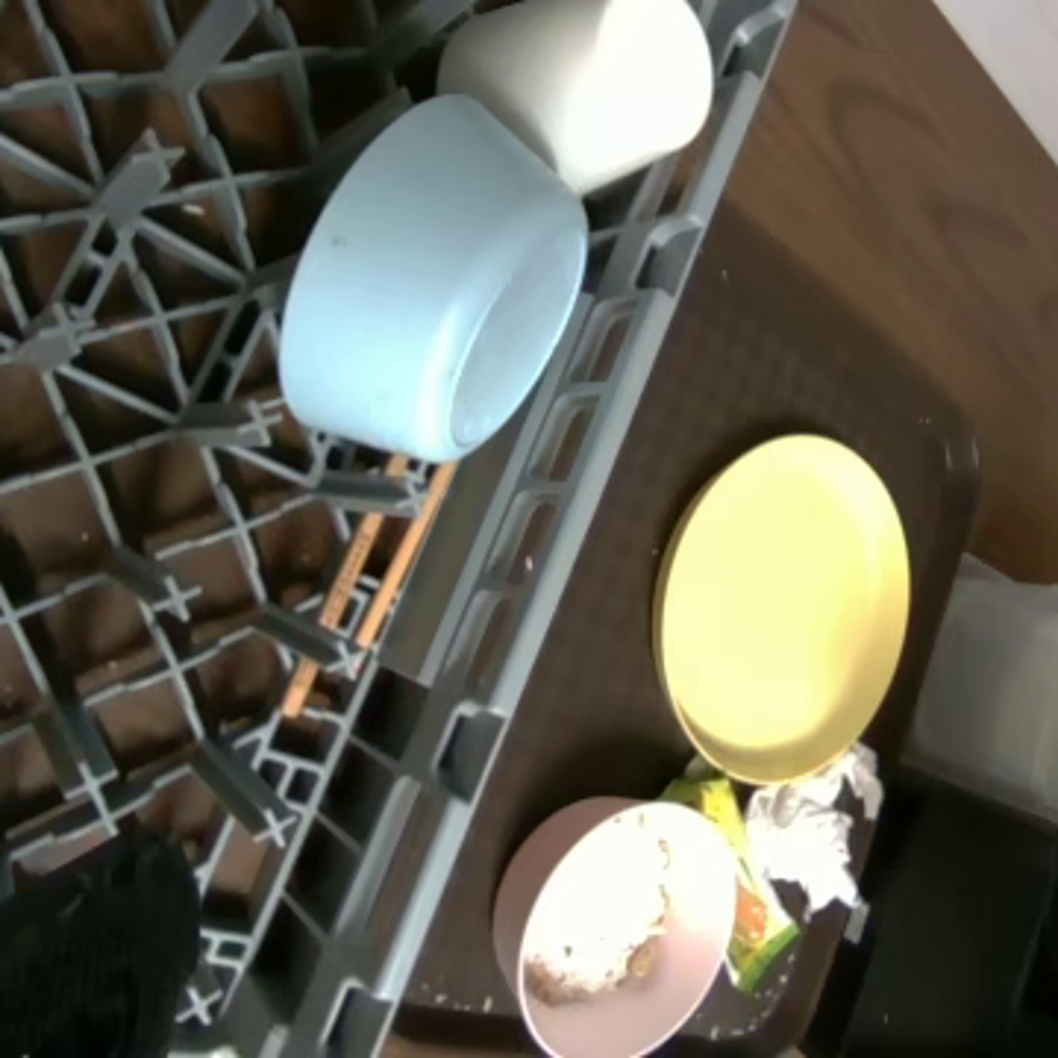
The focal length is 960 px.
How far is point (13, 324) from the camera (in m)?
0.303
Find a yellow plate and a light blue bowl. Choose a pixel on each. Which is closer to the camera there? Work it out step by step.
Yellow plate: at (786, 586), depth: about 51.9 cm
Light blue bowl: at (433, 295), depth: about 26.3 cm
Depths: 26.3 < 51.9
Closer to the camera: light blue bowl
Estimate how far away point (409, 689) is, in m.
0.362
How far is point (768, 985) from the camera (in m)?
0.543
